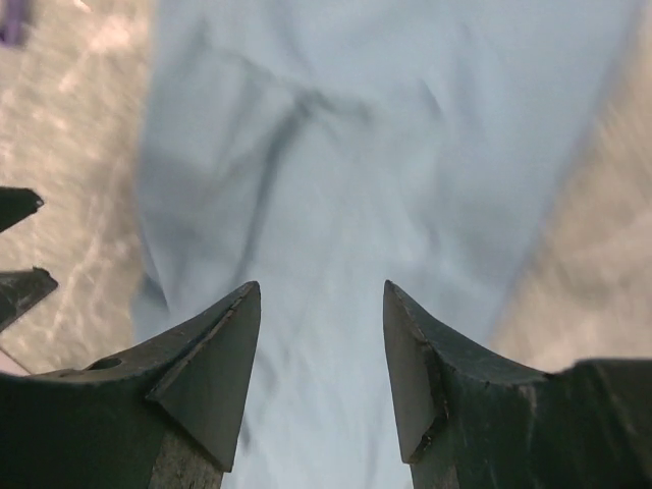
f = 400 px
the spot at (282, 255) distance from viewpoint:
0.26 metres
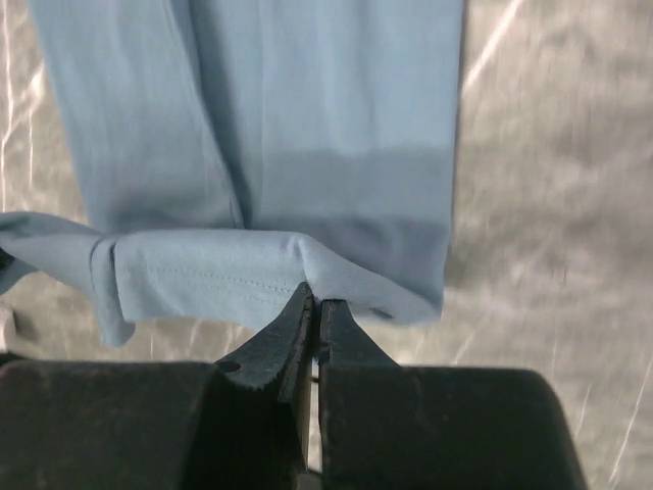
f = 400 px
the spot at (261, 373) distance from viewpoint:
0.07 metres
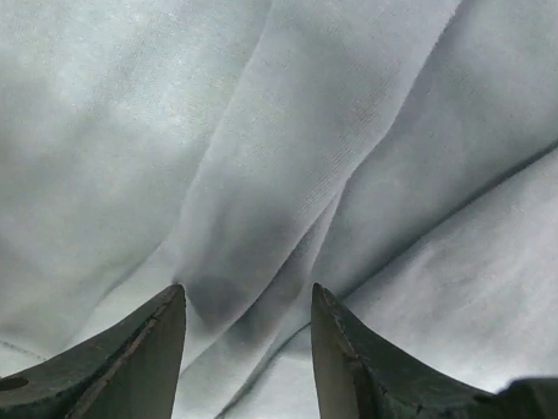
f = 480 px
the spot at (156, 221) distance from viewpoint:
0.15 metres
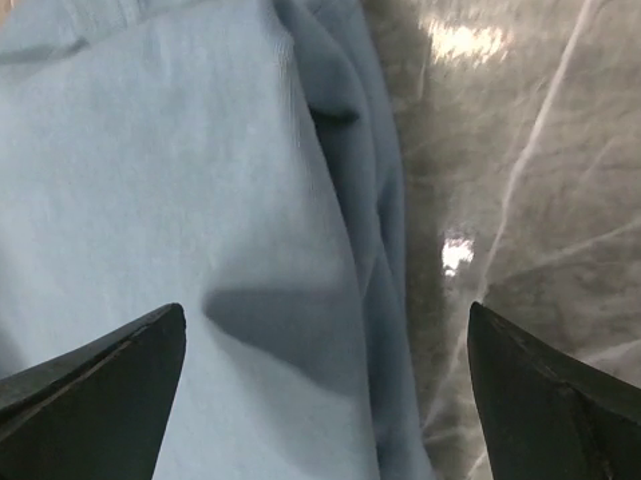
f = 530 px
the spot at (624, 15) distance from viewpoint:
0.11 metres
